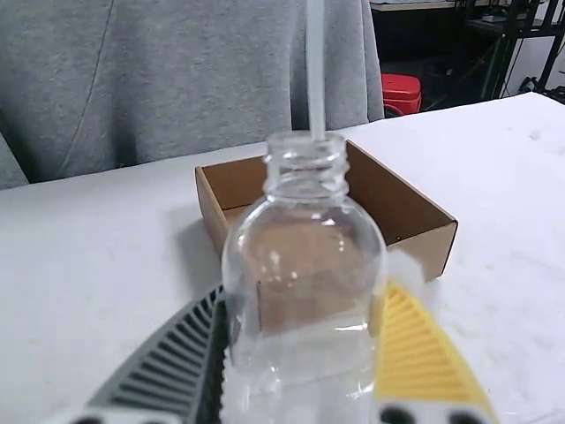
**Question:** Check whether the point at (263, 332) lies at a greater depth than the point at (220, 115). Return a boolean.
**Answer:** false

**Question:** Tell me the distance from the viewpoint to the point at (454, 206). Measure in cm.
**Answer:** 39.0 centimetres

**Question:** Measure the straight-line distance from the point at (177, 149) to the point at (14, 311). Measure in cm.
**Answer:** 23.1 centimetres

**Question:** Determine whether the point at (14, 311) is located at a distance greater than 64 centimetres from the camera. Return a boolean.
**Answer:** false

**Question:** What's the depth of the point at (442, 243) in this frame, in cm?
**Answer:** 28.6 centimetres

